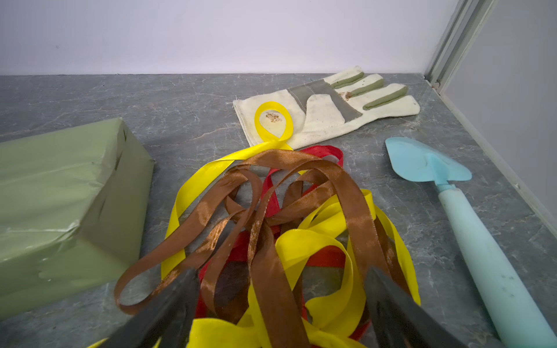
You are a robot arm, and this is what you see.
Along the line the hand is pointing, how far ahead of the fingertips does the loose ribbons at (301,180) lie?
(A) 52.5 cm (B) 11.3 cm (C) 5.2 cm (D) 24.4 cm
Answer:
B
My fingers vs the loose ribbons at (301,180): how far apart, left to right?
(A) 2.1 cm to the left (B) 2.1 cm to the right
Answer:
B
